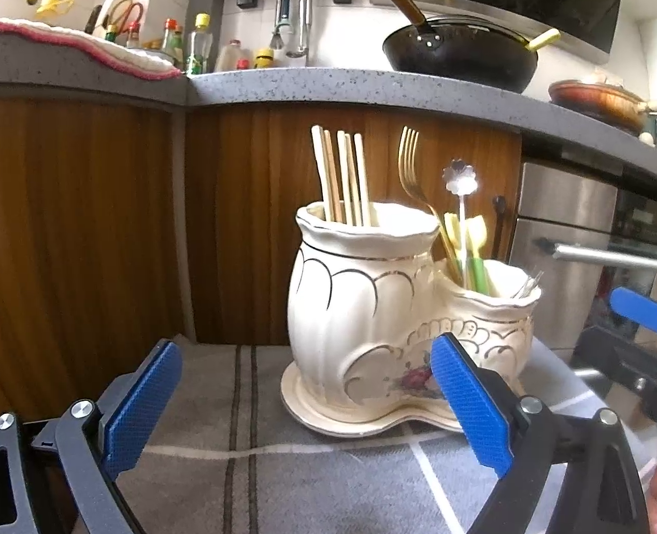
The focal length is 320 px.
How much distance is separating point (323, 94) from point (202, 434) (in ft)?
1.176

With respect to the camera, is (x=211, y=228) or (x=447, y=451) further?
(x=211, y=228)

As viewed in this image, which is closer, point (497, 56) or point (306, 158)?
point (306, 158)

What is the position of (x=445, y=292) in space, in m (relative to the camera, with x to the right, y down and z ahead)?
(0.070, 0.015, 0.181)

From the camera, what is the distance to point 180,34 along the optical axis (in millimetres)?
560

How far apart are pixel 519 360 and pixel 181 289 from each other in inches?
17.87

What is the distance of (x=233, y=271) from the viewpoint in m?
0.449

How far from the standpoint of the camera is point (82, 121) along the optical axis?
0.690 feet

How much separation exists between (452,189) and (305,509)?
25.0cm

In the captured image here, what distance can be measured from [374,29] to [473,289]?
91.9 cm

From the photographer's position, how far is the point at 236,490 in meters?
0.154

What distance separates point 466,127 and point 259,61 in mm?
695

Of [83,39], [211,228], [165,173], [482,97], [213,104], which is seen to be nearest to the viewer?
[83,39]

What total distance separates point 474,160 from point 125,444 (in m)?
0.426

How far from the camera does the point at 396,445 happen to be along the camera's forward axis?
202 mm

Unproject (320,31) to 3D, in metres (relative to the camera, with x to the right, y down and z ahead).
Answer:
(-0.013, -0.712, 0.780)

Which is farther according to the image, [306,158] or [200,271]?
[200,271]

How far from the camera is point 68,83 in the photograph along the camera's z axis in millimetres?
159

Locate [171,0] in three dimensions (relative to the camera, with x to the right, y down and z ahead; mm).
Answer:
(-446, -776, 599)

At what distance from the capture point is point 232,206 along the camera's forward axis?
16.41 inches

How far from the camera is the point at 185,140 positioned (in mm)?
390

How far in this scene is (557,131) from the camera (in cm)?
30.8

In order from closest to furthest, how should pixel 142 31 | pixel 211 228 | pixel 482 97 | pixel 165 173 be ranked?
pixel 482 97
pixel 165 173
pixel 211 228
pixel 142 31
